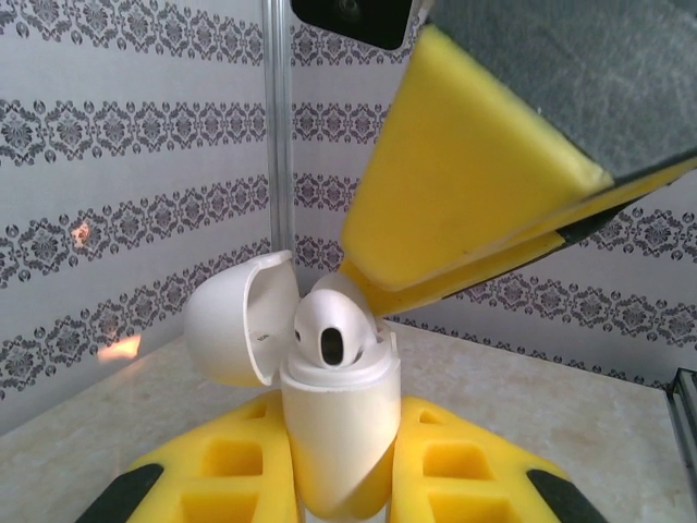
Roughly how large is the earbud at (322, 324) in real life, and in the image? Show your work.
Physical size ≈ 1.4 cm
Edge pixels: (298, 304), (359, 354)
Size in the image = sqrt((359 - 298)^2 + (354 - 304)^2) = 79 px
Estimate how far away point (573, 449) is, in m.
0.49
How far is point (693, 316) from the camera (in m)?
0.62
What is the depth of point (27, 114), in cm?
48.5
